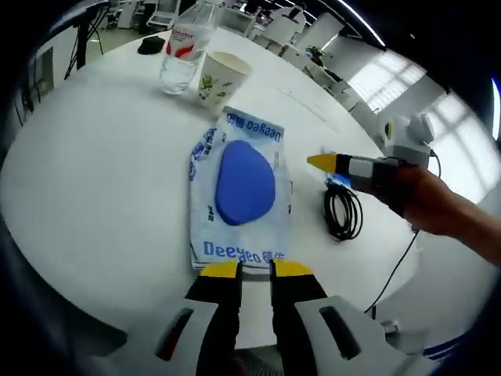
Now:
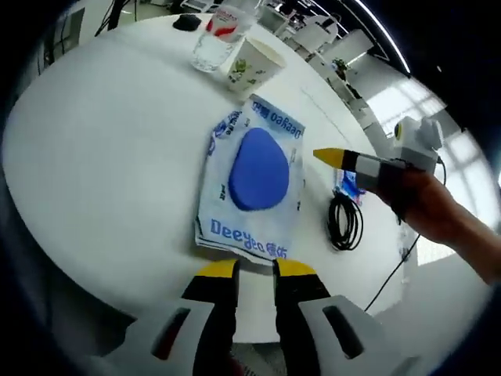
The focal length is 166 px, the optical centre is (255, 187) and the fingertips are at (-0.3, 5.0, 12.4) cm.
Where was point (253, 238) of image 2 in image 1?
[247, 251]
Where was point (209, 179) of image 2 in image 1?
[195, 204]
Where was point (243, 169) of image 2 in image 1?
[227, 186]
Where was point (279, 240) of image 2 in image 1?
[275, 247]
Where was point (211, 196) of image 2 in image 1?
[200, 219]
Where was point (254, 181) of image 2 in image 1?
[240, 195]
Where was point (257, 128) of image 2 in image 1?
[235, 140]
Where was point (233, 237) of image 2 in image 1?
[227, 255]
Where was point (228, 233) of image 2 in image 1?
[222, 252]
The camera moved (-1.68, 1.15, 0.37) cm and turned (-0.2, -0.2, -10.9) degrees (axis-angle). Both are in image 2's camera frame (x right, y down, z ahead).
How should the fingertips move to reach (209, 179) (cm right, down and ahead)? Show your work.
Match in image 1: (195, 204)
Lens distortion: too large to triangulate
Depth: about 14.9 cm
Right of the camera: about -4.3 cm
Down from the camera: about -0.7 cm
Offset = (right, down, depth) - fingertips = (-4.3, -0.7, 14.9) - (-0.3, 5.0, 12.4) = (-4.0, -5.7, 2.5) cm
Between the fingers? no
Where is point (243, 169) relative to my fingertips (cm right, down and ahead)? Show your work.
Match in image 1: (227, 186)
Lens distortion: small
Without the rotation = (227, 186) rotated by (0.2, 0.2, 10.9) degrees = (228, 180)
Disparity in x = 228 - 243 = -15 px
Pixels from centre = 228 - 255 = -27 px
Depth = (focal length * move right - pixels from centre * move ahead) / disparity = (166 * (-1.68) - (-27) * 0.37) / (-15) = (-278.88 - (-9.99)) / (-15) = -268.89 / (-15) = 17.9 cm
Right of the camera = (x - centre x) * depth / focal length = (243 - 255) * 17.9 / 166 = -1.3 cm
Down from the camera = (y - centre y) * depth / focal length = (169 - 187) * 17.9 / 166 = -1.9 cm
Offset = (right, down, depth) - fingertips = (-1.3, -1.9, 17.9) - (-0.3, 5.0, 12.4) = (-1.0, -6.9, 5.5) cm
Between the fingers? no
